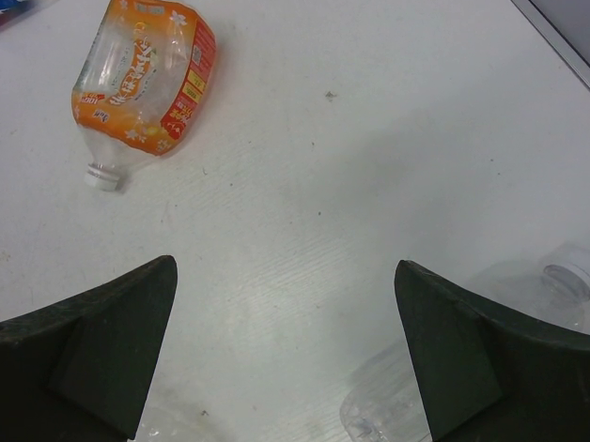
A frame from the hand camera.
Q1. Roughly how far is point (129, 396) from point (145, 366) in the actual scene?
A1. Close to 1.2 centimetres.

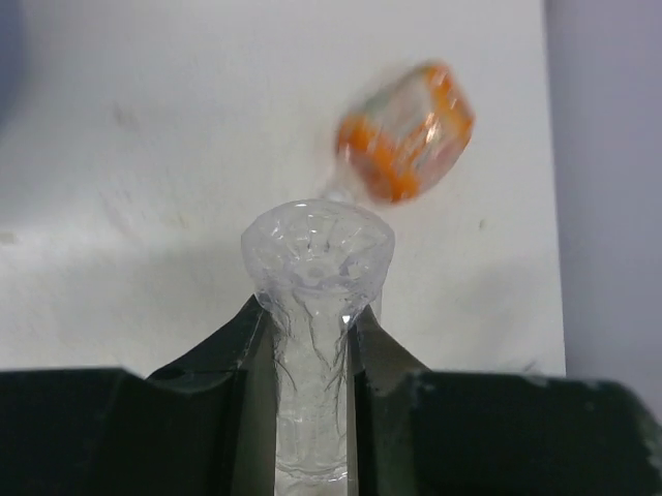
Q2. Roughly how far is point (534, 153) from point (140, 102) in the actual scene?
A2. Close to 55.1 centimetres.

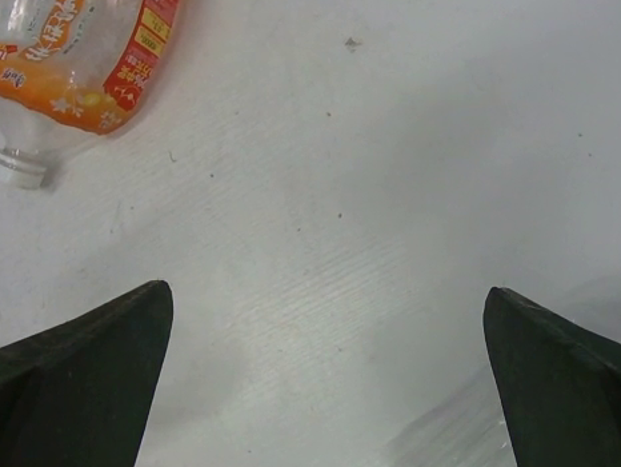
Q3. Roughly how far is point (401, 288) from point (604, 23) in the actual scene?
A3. Close to 20.3 centimetres.

